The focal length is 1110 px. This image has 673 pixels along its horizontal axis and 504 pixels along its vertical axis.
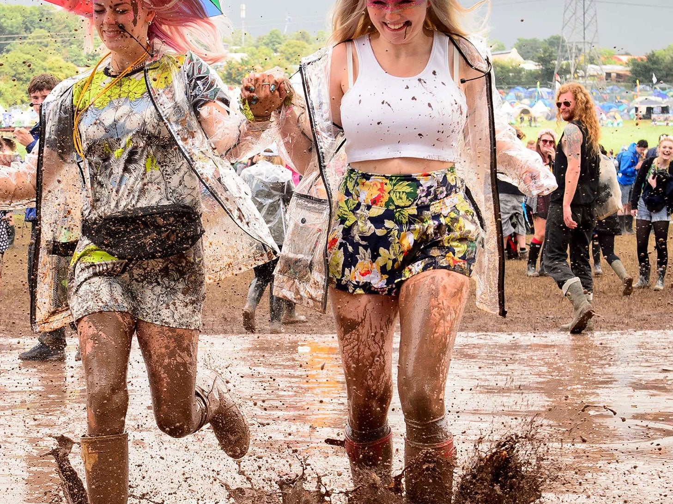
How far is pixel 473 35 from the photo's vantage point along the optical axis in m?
4.19

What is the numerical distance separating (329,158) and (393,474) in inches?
60.1

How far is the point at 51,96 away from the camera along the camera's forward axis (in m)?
4.18

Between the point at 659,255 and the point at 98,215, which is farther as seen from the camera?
the point at 659,255

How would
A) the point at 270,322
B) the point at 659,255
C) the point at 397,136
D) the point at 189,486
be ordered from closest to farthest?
the point at 397,136, the point at 189,486, the point at 270,322, the point at 659,255

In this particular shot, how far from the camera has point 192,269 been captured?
4.03 m

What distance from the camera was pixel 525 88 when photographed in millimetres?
41328

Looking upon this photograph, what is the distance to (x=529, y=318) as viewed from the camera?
1129 cm

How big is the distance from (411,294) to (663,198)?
36.1 ft

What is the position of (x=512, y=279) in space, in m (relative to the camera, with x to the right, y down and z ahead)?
(2.36, 0.36, 15.00)

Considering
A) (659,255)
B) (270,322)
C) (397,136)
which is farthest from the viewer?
(659,255)

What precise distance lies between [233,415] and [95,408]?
0.89 metres

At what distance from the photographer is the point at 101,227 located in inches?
154

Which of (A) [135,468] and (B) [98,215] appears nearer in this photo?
(B) [98,215]

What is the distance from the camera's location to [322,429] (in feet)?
20.0

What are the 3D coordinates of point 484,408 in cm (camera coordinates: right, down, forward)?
(89, 94, 670)

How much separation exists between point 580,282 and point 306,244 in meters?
6.59

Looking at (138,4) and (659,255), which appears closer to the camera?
(138,4)

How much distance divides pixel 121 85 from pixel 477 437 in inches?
115

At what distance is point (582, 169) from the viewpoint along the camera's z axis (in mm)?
10588

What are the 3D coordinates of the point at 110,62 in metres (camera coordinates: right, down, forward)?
(-0.85, -0.71, 4.14)

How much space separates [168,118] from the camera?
394 cm

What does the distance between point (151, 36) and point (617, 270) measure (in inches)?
358
